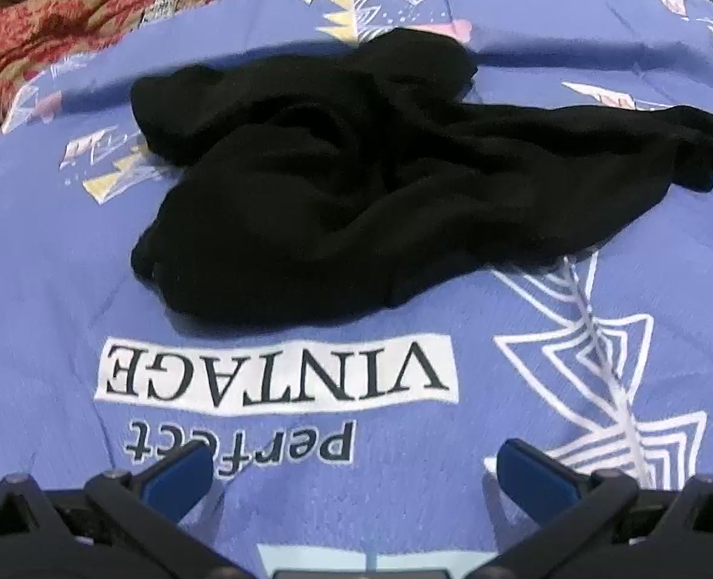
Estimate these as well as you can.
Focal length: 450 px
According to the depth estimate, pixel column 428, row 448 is 0.159 m from the camera.
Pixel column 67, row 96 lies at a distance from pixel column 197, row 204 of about 0.572 m.
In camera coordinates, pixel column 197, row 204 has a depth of 0.205 m.
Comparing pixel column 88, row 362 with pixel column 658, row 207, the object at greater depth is pixel column 658, row 207.
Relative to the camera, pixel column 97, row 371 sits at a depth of 0.199 m.
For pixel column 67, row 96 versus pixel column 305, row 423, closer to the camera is pixel column 305, row 423.
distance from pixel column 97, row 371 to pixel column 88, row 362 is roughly 0.010 m
